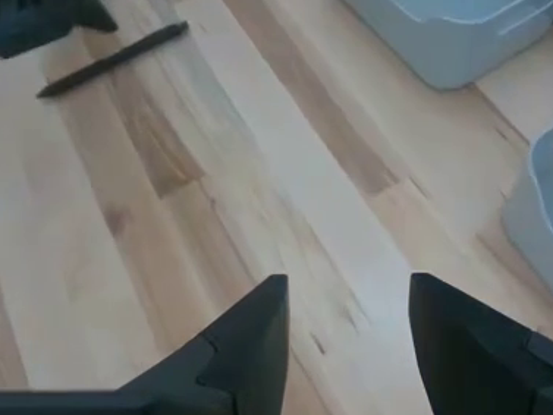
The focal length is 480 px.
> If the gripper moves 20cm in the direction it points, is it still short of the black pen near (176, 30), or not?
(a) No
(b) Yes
(b)
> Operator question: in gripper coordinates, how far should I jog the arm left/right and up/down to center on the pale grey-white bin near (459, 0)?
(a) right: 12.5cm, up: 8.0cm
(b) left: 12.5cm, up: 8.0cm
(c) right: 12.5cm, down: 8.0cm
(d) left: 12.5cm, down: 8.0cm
(a)
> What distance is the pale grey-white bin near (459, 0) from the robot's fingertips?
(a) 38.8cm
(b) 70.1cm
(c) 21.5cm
(a)
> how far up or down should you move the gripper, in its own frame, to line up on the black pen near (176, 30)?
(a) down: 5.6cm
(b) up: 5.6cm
(b)
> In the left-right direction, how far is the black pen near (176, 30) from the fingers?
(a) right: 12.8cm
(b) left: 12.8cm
(b)
